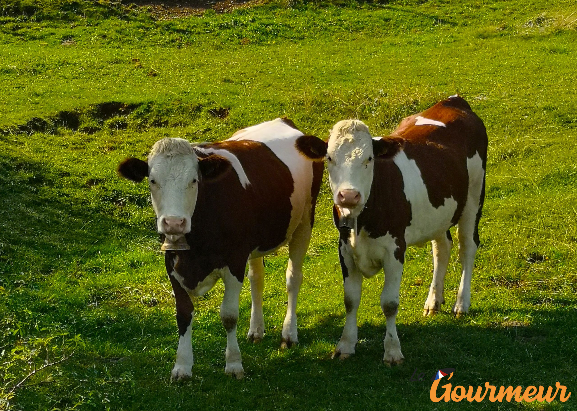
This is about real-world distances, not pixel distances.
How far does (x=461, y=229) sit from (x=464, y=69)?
426 inches

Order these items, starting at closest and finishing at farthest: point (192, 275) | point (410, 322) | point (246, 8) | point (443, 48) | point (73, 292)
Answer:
point (192, 275), point (410, 322), point (73, 292), point (443, 48), point (246, 8)

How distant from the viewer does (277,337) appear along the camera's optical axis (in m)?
8.40

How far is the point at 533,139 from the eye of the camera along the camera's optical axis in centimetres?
1390

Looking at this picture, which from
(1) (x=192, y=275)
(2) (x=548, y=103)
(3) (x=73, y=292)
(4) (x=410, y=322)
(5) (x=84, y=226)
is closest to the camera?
(1) (x=192, y=275)

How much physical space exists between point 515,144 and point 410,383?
27.6ft

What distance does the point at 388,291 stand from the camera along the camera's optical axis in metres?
7.21

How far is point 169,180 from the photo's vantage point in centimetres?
648

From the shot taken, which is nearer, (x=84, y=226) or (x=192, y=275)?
(x=192, y=275)

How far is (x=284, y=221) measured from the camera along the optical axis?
798cm

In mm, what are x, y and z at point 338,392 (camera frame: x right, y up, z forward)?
(501, -1874, 6711)

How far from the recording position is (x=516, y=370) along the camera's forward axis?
22.3 feet

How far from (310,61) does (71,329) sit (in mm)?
13389

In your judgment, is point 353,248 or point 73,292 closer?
point 353,248

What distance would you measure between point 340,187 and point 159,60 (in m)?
15.5

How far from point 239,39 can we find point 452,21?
7.36 m

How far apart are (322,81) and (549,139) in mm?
6619

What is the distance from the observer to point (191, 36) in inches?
893

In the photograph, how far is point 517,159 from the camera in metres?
13.2

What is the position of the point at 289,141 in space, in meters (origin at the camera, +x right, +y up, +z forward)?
(0.02, 0.82, 8.58)

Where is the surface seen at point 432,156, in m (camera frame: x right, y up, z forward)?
(1.72, 0.59, 8.01)

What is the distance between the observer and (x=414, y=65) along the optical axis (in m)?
19.0

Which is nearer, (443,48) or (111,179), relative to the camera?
(111,179)
